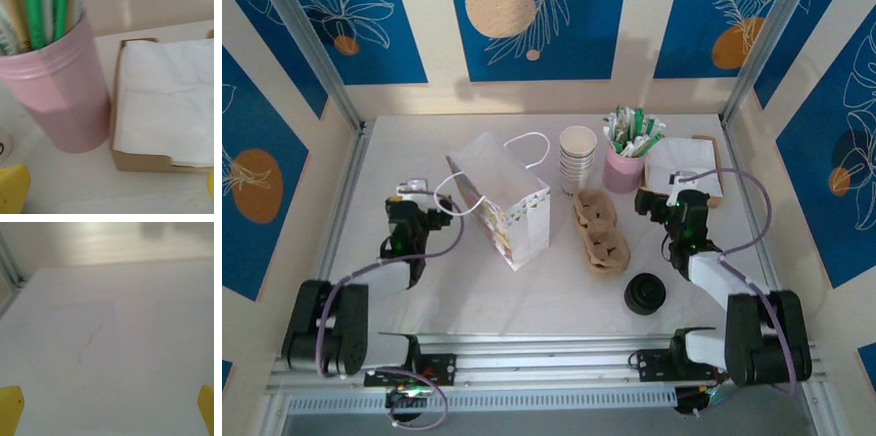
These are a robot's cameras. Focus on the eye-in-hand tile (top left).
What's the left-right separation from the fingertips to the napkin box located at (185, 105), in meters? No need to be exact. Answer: right: 0.08 m
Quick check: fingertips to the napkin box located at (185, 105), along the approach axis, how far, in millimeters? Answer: about 127 mm
